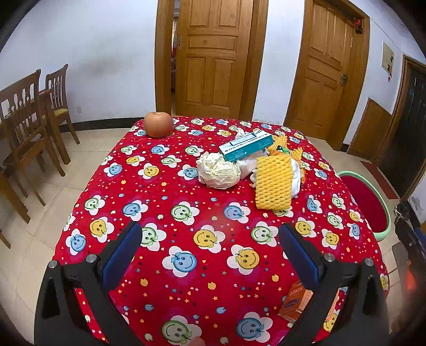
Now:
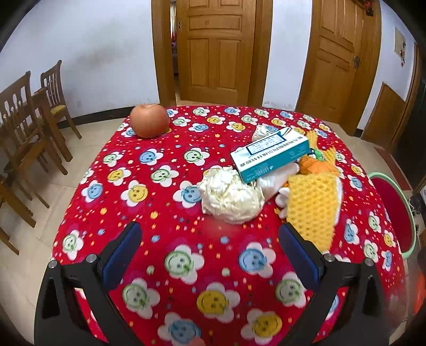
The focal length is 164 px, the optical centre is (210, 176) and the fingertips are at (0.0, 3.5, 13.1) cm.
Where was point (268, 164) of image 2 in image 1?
[243, 150]
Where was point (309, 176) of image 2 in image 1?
[271, 156]
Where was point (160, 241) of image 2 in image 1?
[168, 199]
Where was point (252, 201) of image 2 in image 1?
[232, 171]
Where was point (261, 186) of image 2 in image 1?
[238, 165]
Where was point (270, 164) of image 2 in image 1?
[244, 150]
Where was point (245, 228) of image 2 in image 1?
[227, 193]
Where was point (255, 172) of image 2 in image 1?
[234, 155]
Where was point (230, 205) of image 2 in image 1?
[217, 173]
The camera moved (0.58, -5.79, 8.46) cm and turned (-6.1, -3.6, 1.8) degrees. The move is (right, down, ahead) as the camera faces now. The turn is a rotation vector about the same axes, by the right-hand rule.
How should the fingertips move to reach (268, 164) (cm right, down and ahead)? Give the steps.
Match in image 1: (243, 150)
Lens distortion: small
Corrected for the turn = (243, 150) rotated by (6.1, 3.6, -1.8) degrees = (254, 130)
Disparity in y = 130 - 164 = -34 px
Pixels from centre = 130 - 176 = -46 px
Depth = (focal length * move down - pixels from centre * move ahead) / disparity = (164 * (-5.79) - (-46) * 8.46) / (-34) = (-949.56 - (-389.16)) / (-34) = -560.4 / (-34) = 16.5 cm
Right of the camera: about 6.1 cm
Down from the camera: about -1.2 cm
Offset = (right, down, depth) - fingertips = (6.1, -1.2, 16.5) - (0.0, 3.5, 13.1) = (6.1, -4.7, 3.4) cm
If I closed now, would that point be between the fingertips? no
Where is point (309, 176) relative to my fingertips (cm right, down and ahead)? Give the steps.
Match in image 1: (271, 156)
Lens distortion: large, but it has little effect on this depth
Corrected for the turn = (271, 156) rotated by (6.1, 3.6, -1.8) degrees = (283, 135)
Disparity in y = 135 - 176 = -41 px
Pixels from centre = 135 - 176 = -41 px
Depth = (focal length * move down - pixels from centre * move ahead) / disparity = (164 * (-5.79) - (-41) * 8.46) / (-41) = (-949.56 - (-346.86)) / (-41) = -602.7 / (-41) = 14.7 cm
Right of the camera: about 10.2 cm
Down from the camera: about 0.0 cm
Offset = (right, down, depth) - fingertips = (10.2, 0.0, 14.7) - (0.0, 3.5, 13.1) = (10.2, -3.5, 1.6) cm
If I closed now, would that point be between the fingertips? no
